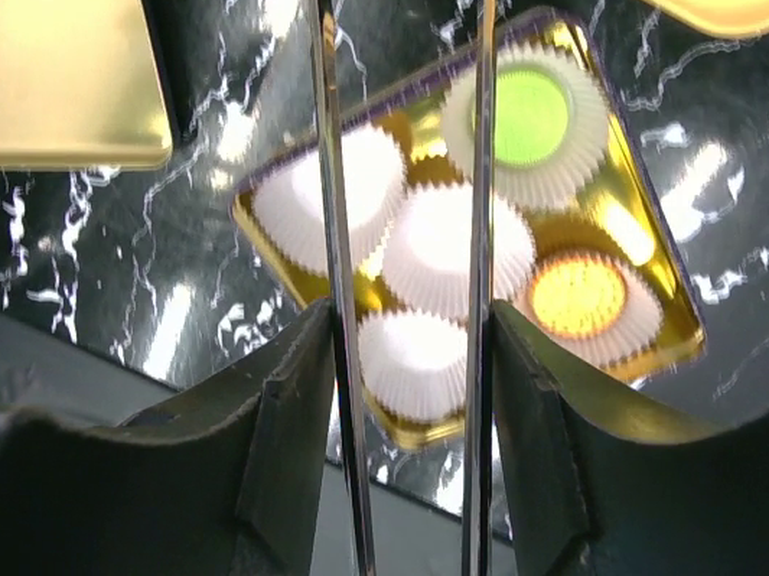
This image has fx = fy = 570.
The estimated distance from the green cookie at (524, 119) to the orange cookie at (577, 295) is 9.6 centimetres.
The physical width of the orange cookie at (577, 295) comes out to 4.8 centimetres.
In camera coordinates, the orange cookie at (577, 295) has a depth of 29.2 centimetres.
